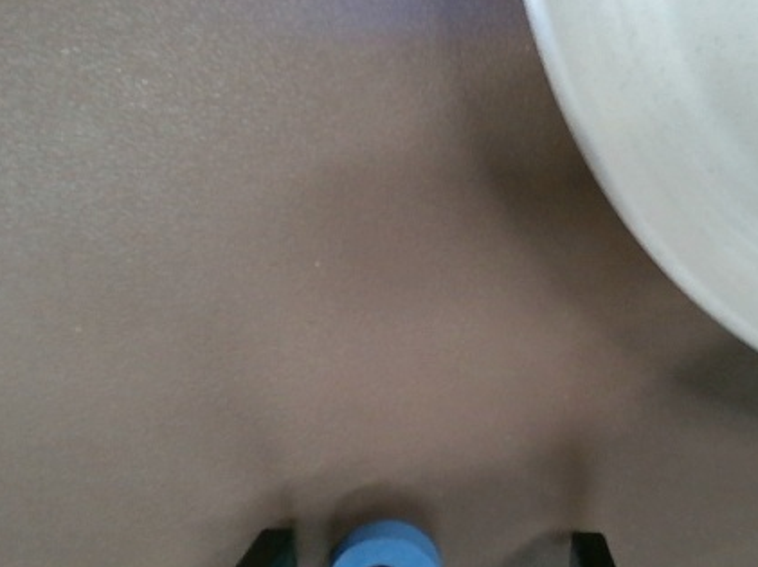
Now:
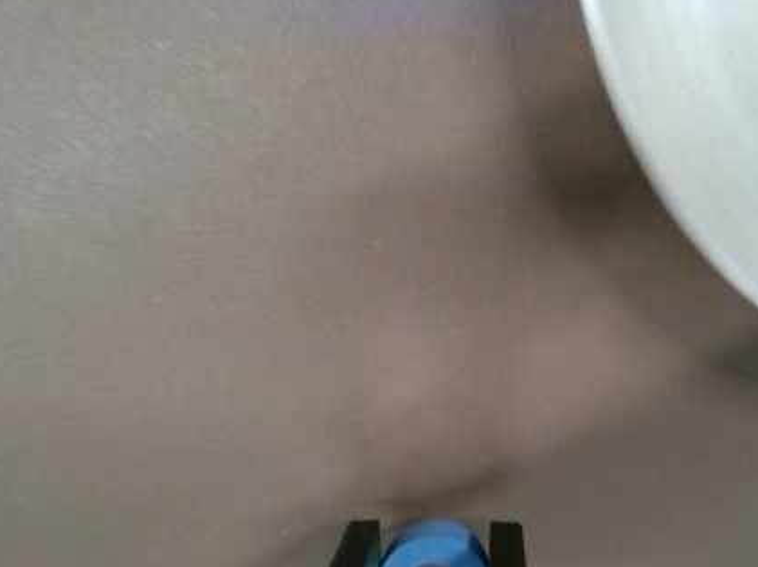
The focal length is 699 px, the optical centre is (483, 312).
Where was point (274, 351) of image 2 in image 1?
[209, 383]
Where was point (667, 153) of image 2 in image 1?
[625, 163]
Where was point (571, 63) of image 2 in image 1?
[522, 64]
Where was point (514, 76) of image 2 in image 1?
[459, 79]
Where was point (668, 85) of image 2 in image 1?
[627, 86]
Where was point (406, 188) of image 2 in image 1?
[345, 203]
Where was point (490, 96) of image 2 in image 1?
[434, 101]
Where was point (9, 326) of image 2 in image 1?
out of view
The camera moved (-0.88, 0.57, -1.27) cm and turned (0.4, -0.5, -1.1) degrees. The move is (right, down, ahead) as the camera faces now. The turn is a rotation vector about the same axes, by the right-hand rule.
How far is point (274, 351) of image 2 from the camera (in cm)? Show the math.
Match in image 1: (209, 383)
Lens distortion: small
With the camera's turn undone = (209, 383) rotated by (-0.4, 0.5, 1.1) degrees = (214, 382)
Shift in x = 214 − 274 = -60 px
Pixels from centre = 214 − 483 = -269 px
Depth = (focal length × move right − pixels from centre × move ahead) / shift = (699 × (-0.88) − (-269) × (-1.27)) / (-60) = (-615.12 − 341.63) / (-60) = -956.75 / (-60) = 15.9 cm
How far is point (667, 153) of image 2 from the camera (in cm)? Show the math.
Match in image 1: (625, 163)
Lens distortion: small
With the camera's turn undone = (625, 163) rotated by (-0.4, 0.5, 1.1) degrees = (634, 171)
Shift in x = 634 − 667 = -33 px
Pixels from centre = 634 − 483 = 151 px
Depth = (focal length × move right − pixels from centre × move ahead) / shift = (699 × (-0.88) − 151 × (-1.27)) / (-33) = (-615.12 − (-191.77)) / (-33) = -423.35 / (-33) = 12.8 cm
